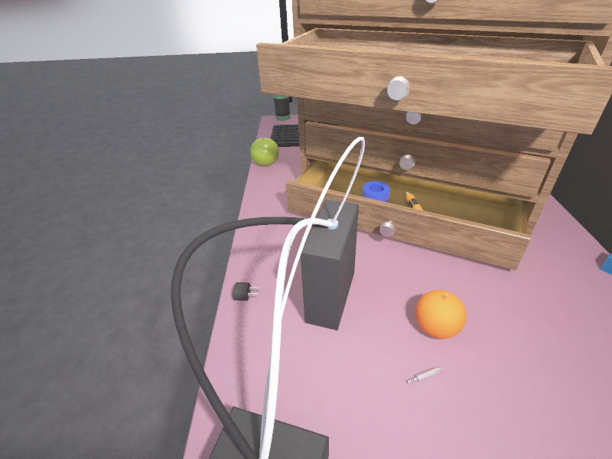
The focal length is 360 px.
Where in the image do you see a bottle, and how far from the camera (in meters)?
(281, 107), 1.148 meters

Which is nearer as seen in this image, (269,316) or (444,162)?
(269,316)

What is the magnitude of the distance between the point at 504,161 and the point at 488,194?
0.158 metres

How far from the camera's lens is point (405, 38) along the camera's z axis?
1.956ft

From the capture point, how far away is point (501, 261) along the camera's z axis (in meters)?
0.596

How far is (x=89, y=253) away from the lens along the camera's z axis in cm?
168.9

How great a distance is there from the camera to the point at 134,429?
105.9cm

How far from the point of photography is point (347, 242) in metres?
0.483

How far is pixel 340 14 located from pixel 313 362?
540 millimetres

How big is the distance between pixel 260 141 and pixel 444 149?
0.460 m

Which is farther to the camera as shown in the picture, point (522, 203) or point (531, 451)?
point (522, 203)

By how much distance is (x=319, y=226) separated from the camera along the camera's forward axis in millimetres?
478

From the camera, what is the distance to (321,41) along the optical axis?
660 millimetres

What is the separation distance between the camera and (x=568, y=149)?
552 mm

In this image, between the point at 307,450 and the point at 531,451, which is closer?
the point at 307,450

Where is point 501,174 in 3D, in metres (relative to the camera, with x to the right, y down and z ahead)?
(0.333, -0.095, 0.607)

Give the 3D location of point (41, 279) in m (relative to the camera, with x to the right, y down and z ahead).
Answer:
(-1.163, 0.221, 1.565)

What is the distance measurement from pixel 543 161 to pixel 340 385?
1.533ft

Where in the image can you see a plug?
(426, 374)
